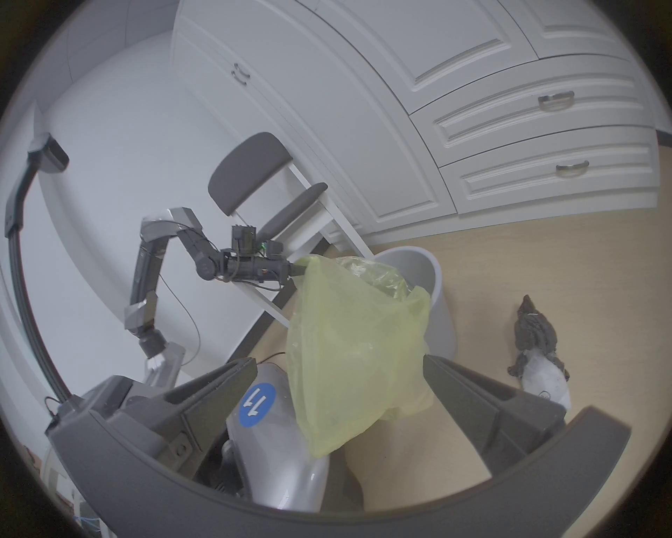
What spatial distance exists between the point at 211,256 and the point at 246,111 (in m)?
0.794

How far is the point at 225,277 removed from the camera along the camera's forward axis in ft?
1.209

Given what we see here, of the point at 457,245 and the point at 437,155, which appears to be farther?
the point at 457,245

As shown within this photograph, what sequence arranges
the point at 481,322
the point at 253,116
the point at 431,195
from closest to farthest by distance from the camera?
the point at 481,322
the point at 431,195
the point at 253,116

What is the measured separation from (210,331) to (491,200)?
142.9 centimetres

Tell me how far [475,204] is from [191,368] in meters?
1.563

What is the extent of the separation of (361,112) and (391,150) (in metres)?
0.158

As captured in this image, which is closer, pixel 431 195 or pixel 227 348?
pixel 431 195

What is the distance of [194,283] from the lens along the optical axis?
33.74 inches

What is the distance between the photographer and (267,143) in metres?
0.637

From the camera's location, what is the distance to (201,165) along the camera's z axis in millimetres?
795

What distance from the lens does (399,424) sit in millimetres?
313

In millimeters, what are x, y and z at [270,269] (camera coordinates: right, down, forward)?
(-145, 0, 387)

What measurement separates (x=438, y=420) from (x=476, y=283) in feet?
1.179

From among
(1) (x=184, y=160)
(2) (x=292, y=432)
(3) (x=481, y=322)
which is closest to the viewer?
(2) (x=292, y=432)

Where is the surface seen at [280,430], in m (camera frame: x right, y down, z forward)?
(-0.082, 0.237, 0.207)

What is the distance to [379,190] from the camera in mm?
680

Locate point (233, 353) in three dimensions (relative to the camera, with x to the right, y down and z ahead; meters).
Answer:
(-0.641, 0.525, 0.980)

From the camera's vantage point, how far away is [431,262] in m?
0.290

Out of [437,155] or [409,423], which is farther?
[437,155]

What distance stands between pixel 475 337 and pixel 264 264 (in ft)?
1.676

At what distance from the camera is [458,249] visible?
1.831 feet

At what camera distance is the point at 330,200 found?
1.493ft
